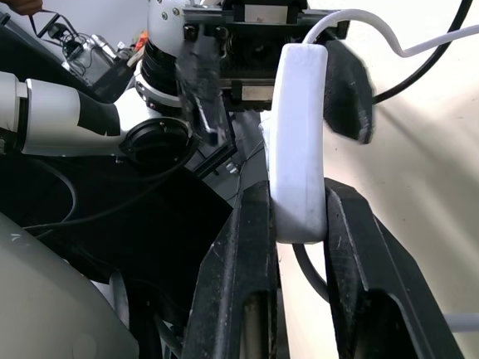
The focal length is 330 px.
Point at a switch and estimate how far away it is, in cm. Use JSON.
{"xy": [298, 151], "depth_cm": 8.5}
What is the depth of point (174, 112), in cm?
31.1
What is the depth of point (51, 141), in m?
0.282
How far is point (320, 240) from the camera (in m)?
0.079
